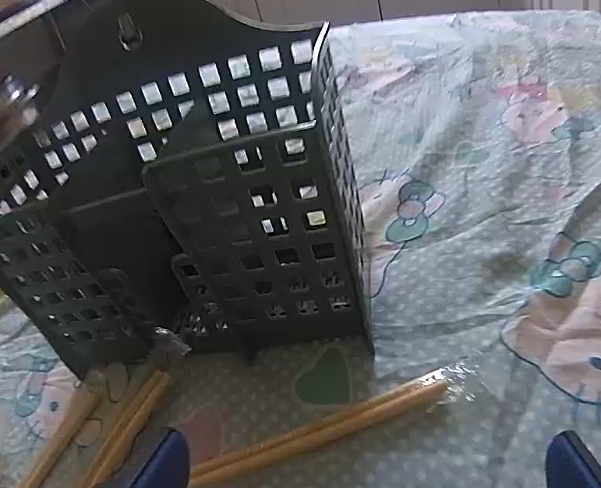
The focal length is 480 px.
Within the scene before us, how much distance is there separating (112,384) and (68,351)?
0.033 m

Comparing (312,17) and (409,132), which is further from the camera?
(312,17)

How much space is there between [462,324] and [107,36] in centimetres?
20.9

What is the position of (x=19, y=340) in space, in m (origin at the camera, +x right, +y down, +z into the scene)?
(-0.198, 0.058, 0.287)

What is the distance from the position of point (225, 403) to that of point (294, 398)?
0.033 m

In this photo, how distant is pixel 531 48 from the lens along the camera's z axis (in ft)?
1.345

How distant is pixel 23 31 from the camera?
142.6 centimetres

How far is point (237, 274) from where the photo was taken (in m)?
0.188

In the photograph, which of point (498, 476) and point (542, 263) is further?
point (542, 263)

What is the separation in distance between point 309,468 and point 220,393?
0.193 ft

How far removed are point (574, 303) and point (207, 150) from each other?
0.545ft

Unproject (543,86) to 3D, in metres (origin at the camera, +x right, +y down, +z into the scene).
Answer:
(0.195, -0.138, 0.347)

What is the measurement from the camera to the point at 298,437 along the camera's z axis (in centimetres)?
17.8

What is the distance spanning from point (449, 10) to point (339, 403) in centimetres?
159.6

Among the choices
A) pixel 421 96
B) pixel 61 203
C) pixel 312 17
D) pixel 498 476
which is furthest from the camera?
pixel 312 17

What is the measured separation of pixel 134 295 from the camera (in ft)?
0.660

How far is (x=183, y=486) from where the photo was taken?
0.102 meters

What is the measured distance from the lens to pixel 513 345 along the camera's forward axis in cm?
18.3

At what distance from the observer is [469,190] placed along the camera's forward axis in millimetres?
266

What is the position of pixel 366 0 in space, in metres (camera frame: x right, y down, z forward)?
(0.194, -0.828, 1.458)

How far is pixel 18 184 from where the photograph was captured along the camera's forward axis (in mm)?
218

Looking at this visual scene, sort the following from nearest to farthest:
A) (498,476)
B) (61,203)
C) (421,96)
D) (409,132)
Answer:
1. (498,476)
2. (61,203)
3. (409,132)
4. (421,96)

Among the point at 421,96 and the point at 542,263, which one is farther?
the point at 421,96
